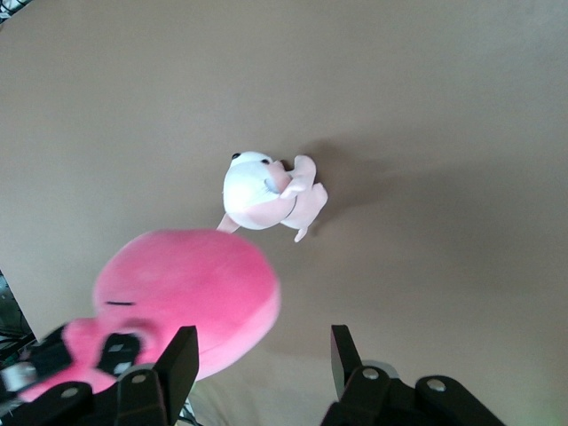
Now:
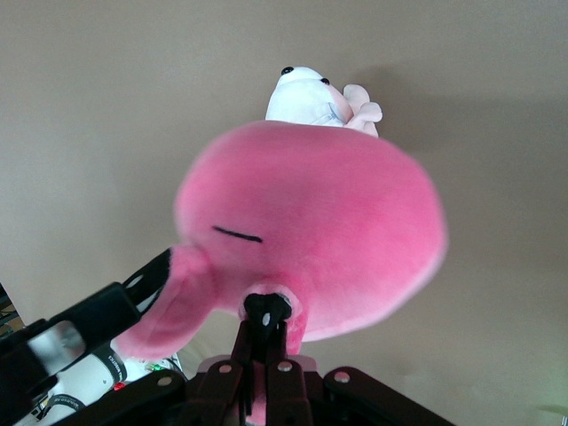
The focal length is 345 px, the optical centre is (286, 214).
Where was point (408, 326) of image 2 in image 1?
[382, 360]
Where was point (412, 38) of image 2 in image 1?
[341, 117]
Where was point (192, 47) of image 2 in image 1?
[179, 133]
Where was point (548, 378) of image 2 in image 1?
[514, 405]
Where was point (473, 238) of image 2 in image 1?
[420, 276]
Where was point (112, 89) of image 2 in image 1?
[121, 167]
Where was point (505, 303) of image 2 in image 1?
[460, 334]
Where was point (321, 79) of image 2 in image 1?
[262, 160]
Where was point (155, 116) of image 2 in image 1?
[155, 187]
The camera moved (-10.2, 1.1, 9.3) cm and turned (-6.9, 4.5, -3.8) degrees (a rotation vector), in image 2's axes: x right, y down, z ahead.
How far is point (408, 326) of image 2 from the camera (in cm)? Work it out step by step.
In image 1: (382, 360)
Lens distortion: small
With the camera's turn undone = (382, 360) rotated by (6.9, -4.5, 3.8) degrees = (342, 316)
Disparity in x = 342 - 408 = -66 px
Pixels from centre = 342 - 286 = 56 px
Depth = (focal length * move right - pixels from centre * move ahead) / disparity = (345 * (-10.2) - 56 * 9.3) / (-66) = (-3519 - 520.8) / (-66) = -4039.8 / (-66) = 61.2 cm
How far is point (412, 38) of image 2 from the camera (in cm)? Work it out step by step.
In image 1: (341, 117)
Lens distortion: small
With the camera's turn undone = (341, 117) rotated by (6.9, -4.5, 3.8) degrees = (323, 75)
Disparity in x = 323 - 412 = -89 px
Pixels from centre = 323 - 286 = 37 px
Depth = (focal length * move right - pixels from centre * move ahead) / disparity = (345 * (-10.2) - 37 * 9.3) / (-89) = (-3519 - 344.1) / (-89) = -3863.1 / (-89) = 43.4 cm
